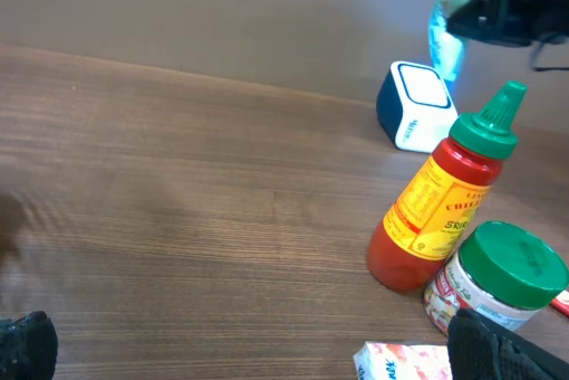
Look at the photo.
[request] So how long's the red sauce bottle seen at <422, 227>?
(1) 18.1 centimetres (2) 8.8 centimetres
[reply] 1
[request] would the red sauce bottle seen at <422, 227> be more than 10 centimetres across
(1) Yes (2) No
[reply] 2
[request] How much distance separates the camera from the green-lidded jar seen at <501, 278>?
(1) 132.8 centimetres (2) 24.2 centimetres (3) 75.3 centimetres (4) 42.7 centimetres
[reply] 2
